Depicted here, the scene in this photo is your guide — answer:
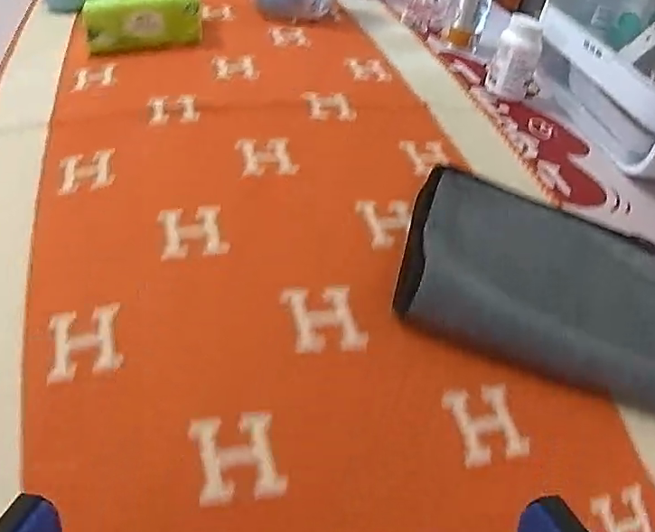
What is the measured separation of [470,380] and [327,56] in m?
0.43

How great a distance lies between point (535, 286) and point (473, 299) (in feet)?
0.24

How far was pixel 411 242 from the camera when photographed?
382 millimetres

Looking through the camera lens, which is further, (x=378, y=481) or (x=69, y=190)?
(x=69, y=190)

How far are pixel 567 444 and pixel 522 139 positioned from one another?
35.5 cm

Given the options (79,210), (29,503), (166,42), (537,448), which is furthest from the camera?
(166,42)

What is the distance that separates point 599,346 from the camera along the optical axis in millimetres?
350

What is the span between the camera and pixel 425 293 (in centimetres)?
33.9

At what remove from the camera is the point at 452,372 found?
336mm

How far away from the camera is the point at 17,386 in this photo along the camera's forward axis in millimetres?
281

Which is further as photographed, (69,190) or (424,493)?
(69,190)

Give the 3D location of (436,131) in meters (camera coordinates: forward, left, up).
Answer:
(0.535, -0.109, 0.135)

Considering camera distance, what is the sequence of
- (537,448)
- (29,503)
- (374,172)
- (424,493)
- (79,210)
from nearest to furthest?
1. (29,503)
2. (424,493)
3. (537,448)
4. (79,210)
5. (374,172)

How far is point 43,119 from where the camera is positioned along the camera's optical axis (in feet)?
1.53

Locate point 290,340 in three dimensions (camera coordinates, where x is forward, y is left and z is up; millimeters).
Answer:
(334, 22, -45)

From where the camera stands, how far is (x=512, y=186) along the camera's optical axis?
493mm

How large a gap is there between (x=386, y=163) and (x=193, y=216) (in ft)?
0.58

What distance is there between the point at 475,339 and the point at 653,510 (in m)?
0.17

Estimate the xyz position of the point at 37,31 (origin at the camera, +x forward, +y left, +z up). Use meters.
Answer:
(0.612, 0.367, 0.322)

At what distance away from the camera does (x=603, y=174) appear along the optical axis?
0.55 metres

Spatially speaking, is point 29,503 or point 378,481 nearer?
point 29,503

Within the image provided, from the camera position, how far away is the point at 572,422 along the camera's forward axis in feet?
1.06

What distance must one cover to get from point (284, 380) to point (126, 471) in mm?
103
